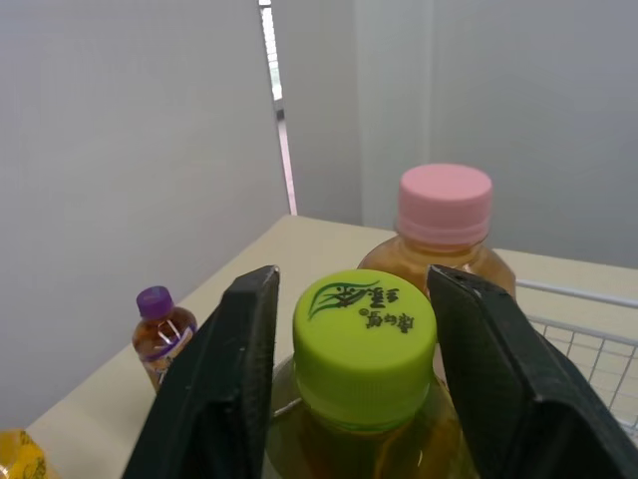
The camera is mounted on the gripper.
1. I'd like the distance from the camera to point (354, 333). Use centimeters.
7.5 centimeters
2. dist point (563, 361) to point (258, 76)? Use centimeters.
81.4 centimeters
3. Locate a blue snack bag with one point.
No blue snack bag in this image
4. Give a pixel on the small purple-capped bottle, and its distance along the optical axis in centimeters.
(159, 334), 33.9 centimeters
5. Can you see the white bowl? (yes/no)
No
